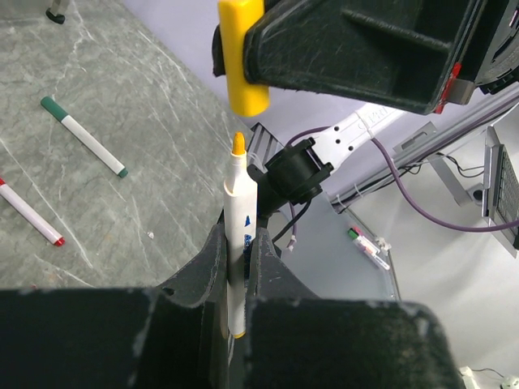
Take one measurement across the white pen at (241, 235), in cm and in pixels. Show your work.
True size ≈ 1.1 cm
Edge pixels: (225, 235), (255, 235)
Size in the image = 255 - 225 = 30 px
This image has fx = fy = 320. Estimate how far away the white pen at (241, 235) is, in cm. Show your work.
Distance = focal length × true size / size in the image = 320 × 1.1 / 30 = 11.7 cm
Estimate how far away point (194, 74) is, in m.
0.68
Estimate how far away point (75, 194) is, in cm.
33.2
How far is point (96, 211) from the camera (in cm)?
34.0
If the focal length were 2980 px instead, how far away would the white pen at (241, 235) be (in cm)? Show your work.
Distance = focal length × true size / size in the image = 2980 × 1.1 / 30 = 109.3 cm
